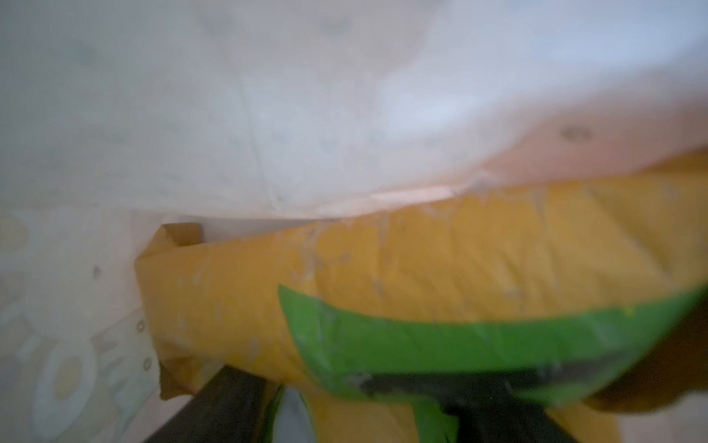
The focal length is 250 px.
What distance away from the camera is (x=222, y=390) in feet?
0.219

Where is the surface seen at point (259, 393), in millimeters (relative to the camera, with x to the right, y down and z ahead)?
(-31, 54, 78)

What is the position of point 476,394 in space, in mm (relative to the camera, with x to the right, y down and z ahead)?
(27, 39, 56)

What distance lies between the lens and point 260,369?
70 millimetres

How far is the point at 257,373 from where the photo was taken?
7.2 cm

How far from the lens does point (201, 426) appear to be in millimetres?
57

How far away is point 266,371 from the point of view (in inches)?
2.73

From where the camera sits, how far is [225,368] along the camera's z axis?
7.4cm

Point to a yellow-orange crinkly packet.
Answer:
(421, 260)

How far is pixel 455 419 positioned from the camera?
0.227ft

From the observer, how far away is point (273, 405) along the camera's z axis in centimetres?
7.7
